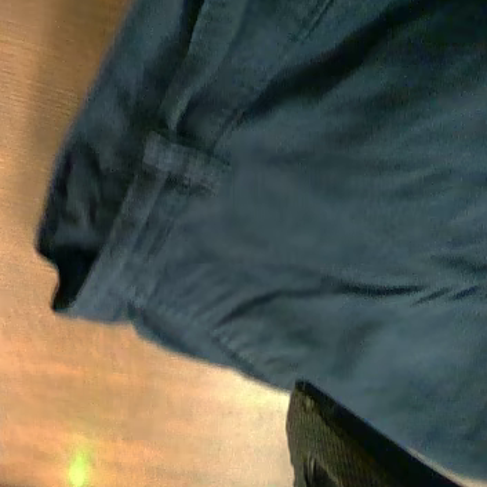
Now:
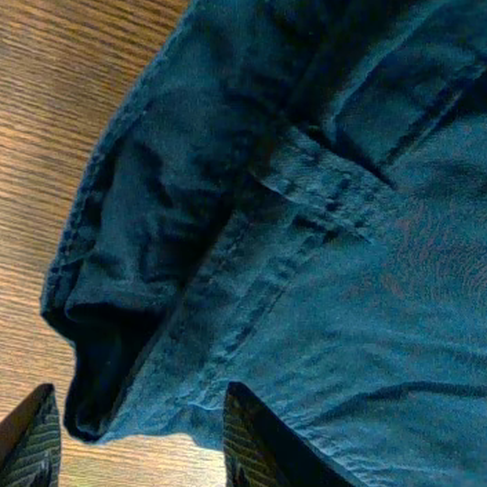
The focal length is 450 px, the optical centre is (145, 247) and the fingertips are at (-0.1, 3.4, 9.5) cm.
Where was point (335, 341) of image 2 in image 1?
[218, 261]
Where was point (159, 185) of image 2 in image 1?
[97, 169]
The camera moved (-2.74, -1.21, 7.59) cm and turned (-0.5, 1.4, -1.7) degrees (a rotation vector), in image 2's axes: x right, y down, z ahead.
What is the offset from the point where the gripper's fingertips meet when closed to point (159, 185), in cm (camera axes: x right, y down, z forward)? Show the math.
In image 1: (97, 169)
Lens distortion: small
Corrected for the turn = (97, 169) rotated by (0.5, -1.4, 1.7) degrees = (88, 163)
Shift in x = 88 - 159 = -71 px
Pixels from centre = 88 - 145 = -57 px
Depth = (focal length * move right - pixels from centre * move ahead) / shift = (450 * (-2.74) - (-57) * 7.59) / (-71) = (-1233 - (-432.63)) / (-71) = -800.37 / (-71) = 11.3 cm
Right of the camera = (x - centre x) * depth / focal length = (159 - 145) * 11.3 / 450 = 0.4 cm
Down from the camera = (y - centre y) * depth / focal length = (185 - 247) * 11.3 / 450 = -1.6 cm
From the fingertips = (right, down, depth) - fingertips = (0.4, -1.6, 11.3) - (-0.1, 3.4, 9.5) = (0.5, -5.0, 1.8) cm
Is that point where the fingertips would close? no
